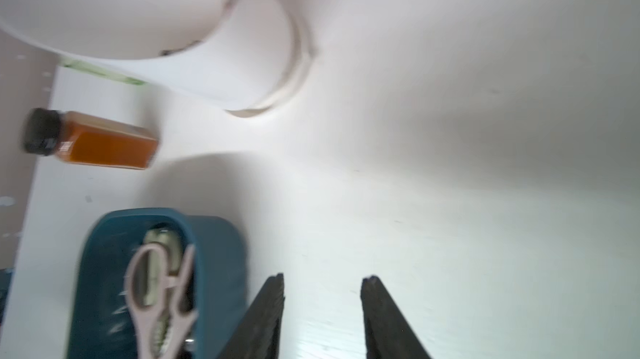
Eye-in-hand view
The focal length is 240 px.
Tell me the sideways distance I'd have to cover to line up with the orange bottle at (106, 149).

Left by 9.1 inches.

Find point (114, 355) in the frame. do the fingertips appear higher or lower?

Higher.

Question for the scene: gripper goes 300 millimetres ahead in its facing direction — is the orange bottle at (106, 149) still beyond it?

No.

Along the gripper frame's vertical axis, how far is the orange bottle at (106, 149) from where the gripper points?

Down by 1.1 inches.

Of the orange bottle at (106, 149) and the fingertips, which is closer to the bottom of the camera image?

The fingertips.

